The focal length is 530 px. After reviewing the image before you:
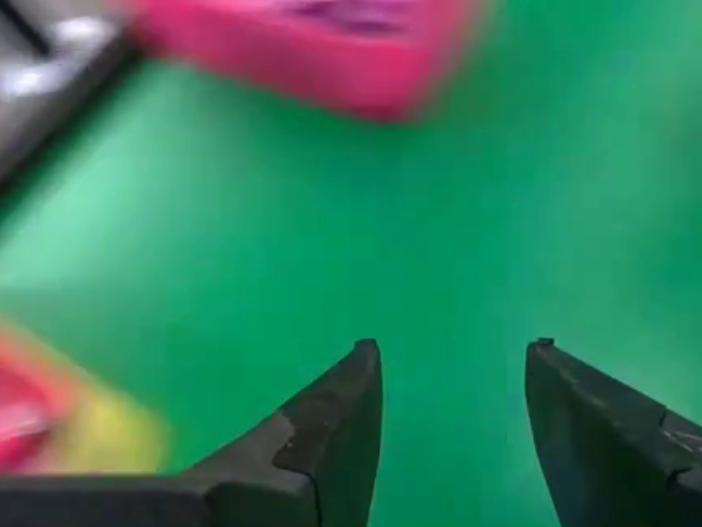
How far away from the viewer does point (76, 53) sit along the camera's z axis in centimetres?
35.3

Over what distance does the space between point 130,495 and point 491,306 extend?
0.719 ft

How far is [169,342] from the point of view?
0.27m

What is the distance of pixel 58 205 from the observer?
313 millimetres

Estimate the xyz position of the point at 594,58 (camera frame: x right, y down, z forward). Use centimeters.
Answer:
(13.8, -11.6, 28.7)

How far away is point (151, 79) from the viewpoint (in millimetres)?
341

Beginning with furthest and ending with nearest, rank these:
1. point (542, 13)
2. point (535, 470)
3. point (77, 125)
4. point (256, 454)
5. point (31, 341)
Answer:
1. point (77, 125)
2. point (542, 13)
3. point (31, 341)
4. point (535, 470)
5. point (256, 454)

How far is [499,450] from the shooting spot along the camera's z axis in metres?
0.21

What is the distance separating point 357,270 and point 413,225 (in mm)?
36

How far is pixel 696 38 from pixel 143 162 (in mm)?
321

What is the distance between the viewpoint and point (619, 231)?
24.3 cm

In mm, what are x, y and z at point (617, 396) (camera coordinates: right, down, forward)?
(40, 20, 75)

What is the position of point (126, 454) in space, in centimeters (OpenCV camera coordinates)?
(-9.9, 8.5, 24.5)

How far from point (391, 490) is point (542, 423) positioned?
0.14 meters

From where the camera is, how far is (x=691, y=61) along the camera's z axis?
0.897 feet

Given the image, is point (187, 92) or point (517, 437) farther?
point (187, 92)

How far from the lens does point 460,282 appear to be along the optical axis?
0.25m

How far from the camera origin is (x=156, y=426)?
248mm

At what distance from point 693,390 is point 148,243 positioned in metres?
0.27

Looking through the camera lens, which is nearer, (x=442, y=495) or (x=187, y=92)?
(x=442, y=495)

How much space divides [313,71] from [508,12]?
131mm

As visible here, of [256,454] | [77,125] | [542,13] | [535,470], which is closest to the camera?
[256,454]

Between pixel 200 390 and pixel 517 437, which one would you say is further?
pixel 200 390
